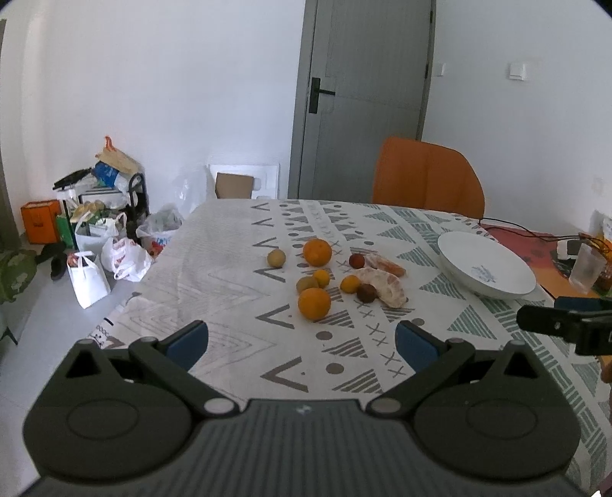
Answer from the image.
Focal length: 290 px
Tell me how wide the orange at [315, 301] is.

~38 millimeters.

Which has more distance from the camera: the white plate or the orange at [315, 301]?

The white plate.

